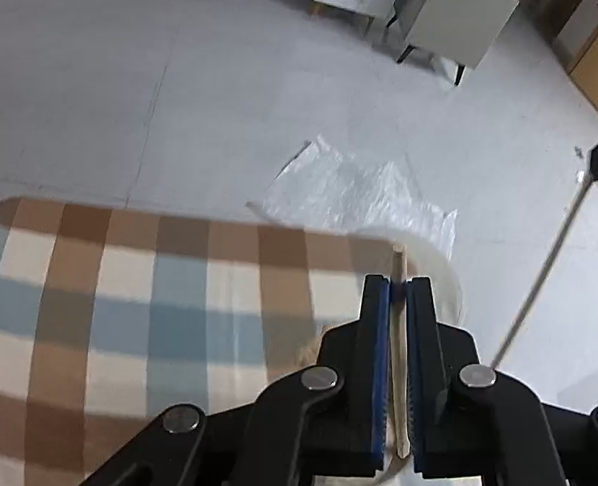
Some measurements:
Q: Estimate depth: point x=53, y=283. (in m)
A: approximately 0.43 m
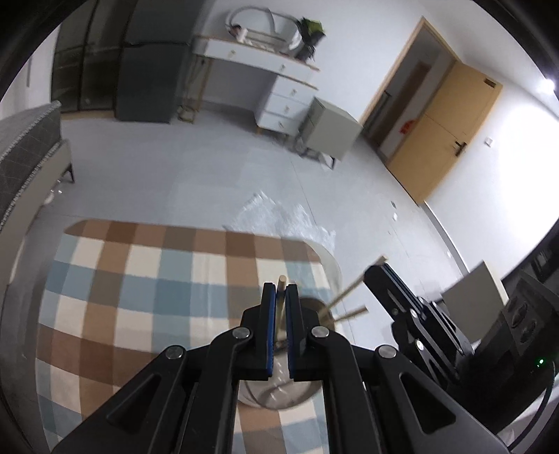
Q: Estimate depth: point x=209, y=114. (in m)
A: approximately 1.62 m
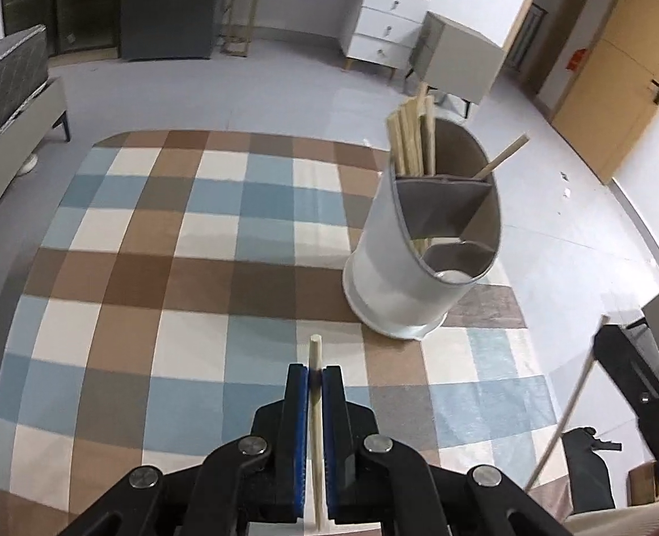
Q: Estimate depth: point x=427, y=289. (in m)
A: approximately 0.26 m
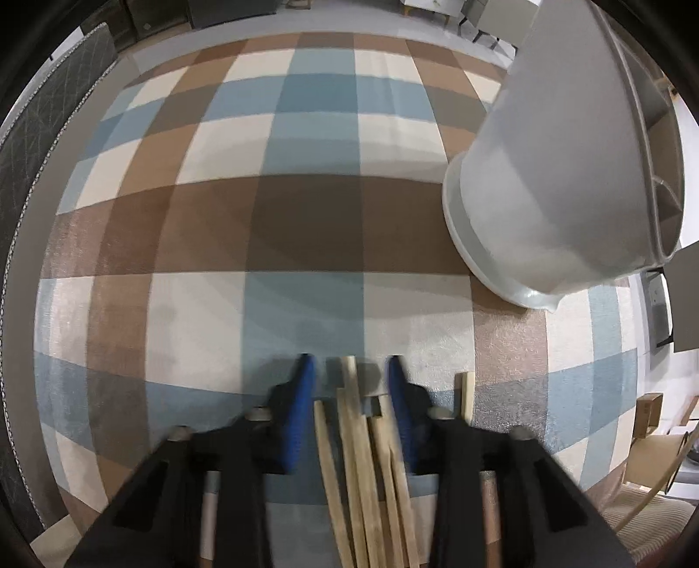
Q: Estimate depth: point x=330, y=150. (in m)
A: approximately 0.16 m
